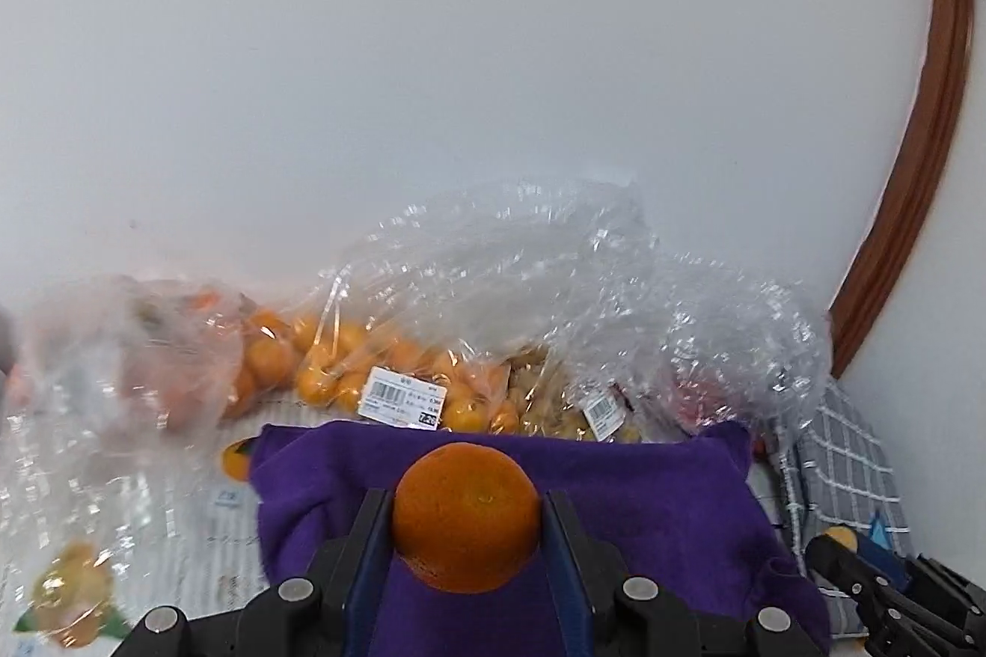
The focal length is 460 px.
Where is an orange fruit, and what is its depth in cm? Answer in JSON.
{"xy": [467, 506], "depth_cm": 10.6}
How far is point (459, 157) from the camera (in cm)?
33.6
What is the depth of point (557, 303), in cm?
37.5
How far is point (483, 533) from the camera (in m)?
0.104
